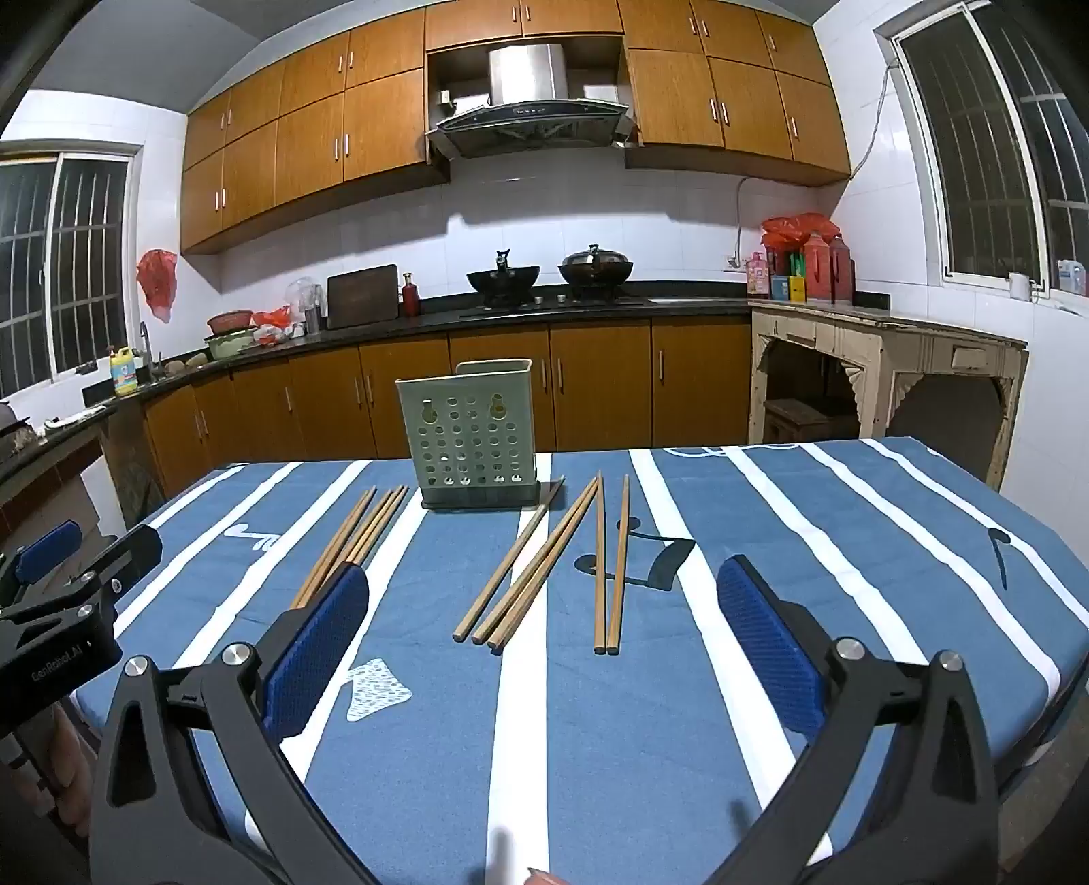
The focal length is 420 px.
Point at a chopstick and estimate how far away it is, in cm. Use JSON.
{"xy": [482, 600], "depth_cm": 29.4}
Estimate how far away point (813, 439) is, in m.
1.125
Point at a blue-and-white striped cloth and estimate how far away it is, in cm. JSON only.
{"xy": [455, 763], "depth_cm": 17.0}
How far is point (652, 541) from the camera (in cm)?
35.9
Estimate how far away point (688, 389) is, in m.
1.552
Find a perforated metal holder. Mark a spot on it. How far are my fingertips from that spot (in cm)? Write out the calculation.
Where the fingertips would meet: at (547, 557), depth ≈ 12.9 cm
Perforated metal holder: at (470, 419), depth ≈ 40.6 cm
Forward = object depth − fingertip depth = 40.6 − 12.9 = 27.7 cm
Right of the fingertips ≈ -7.2 cm
Down from the fingertips ≈ -5.8 cm
Straight-line distance = √(forward² + right² + down²) = √(27.7² + (-7.2)² + (-5.8)²) = 29.2 cm
